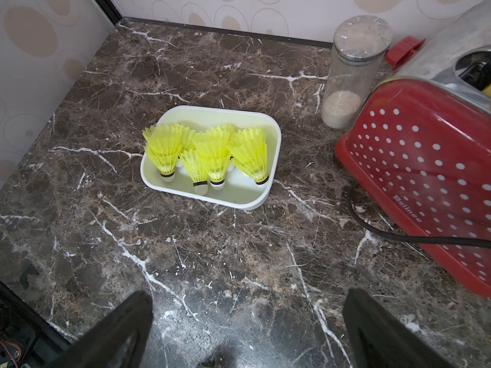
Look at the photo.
Report the depth value at the shuttlecock seen at (162, 137). In inches, please.
=> about 15 inches
To grasp the shuttlecock seen at (162, 137), what opening width is needed? In inches, please.
=> about 2 inches
The white storage box seen at (242, 194) from the shuttlecock seen at (162, 137), distance? In inches, please.
=> about 7 inches
Estimate the distance from the camera to the white storage box. In inches, please.
=> about 15 inches
